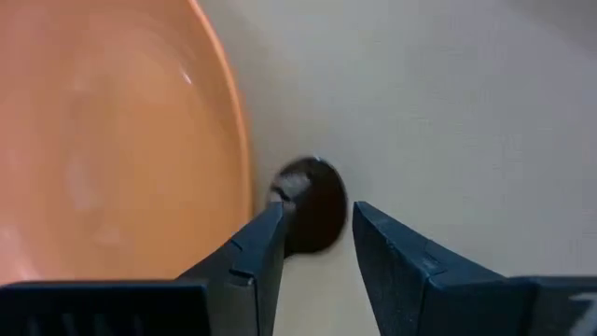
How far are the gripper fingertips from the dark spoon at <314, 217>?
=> 2.8 cm
